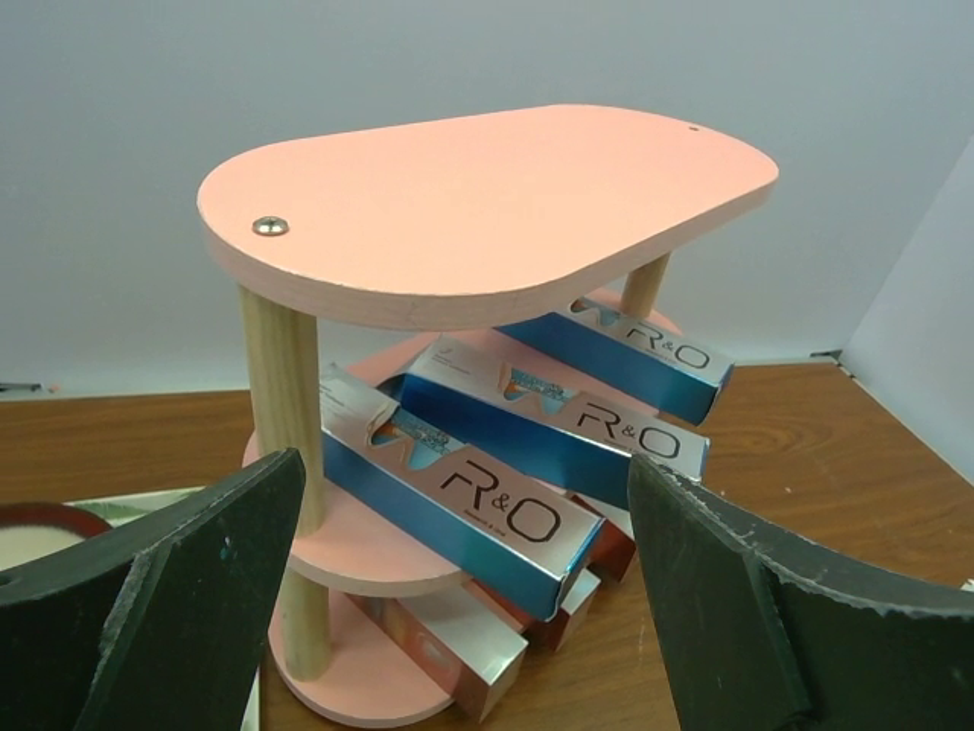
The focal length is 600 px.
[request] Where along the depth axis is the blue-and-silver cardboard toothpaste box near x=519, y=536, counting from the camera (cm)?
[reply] 28.3 centimetres
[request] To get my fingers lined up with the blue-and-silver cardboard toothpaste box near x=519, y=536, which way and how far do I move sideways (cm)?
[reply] 1.9 centimetres to the right
